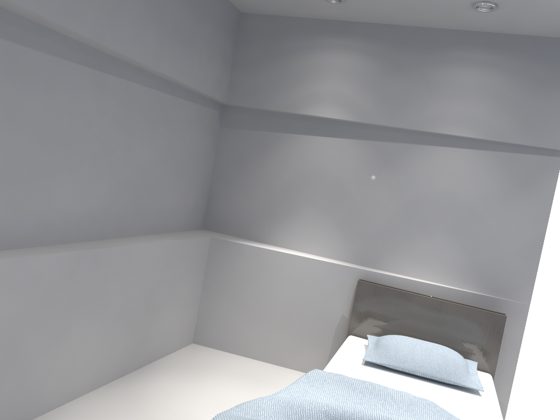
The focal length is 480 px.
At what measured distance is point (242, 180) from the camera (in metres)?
4.14

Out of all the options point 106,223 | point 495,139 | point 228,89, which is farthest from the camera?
point 228,89

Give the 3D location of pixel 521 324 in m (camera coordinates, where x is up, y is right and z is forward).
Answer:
(-0.81, 1.72, 3.45)

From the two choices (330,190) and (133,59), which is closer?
(133,59)

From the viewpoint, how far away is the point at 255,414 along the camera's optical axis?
209 cm

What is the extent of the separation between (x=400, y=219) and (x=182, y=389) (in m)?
1.99

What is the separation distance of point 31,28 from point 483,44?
9.48 ft

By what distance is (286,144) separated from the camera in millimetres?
4006

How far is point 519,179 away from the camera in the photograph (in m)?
3.45

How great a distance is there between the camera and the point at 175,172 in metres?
3.68

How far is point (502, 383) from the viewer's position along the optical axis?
349 cm

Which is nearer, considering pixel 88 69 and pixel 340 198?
pixel 88 69

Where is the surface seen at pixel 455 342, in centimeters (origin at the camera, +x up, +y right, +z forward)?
(-92, 122, 338)

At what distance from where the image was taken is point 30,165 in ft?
7.90

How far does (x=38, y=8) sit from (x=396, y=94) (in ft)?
8.09

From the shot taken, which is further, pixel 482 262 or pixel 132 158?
pixel 482 262

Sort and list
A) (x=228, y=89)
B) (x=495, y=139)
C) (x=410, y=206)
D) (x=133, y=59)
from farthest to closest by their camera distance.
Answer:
(x=228, y=89) → (x=410, y=206) → (x=495, y=139) → (x=133, y=59)

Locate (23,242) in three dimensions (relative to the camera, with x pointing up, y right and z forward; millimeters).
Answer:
(-165, -1300, 2455)

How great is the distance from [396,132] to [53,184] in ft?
7.98

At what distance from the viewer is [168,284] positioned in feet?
11.5

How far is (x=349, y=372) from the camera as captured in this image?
2856 mm

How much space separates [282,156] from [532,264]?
204cm

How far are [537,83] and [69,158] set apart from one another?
10.1ft
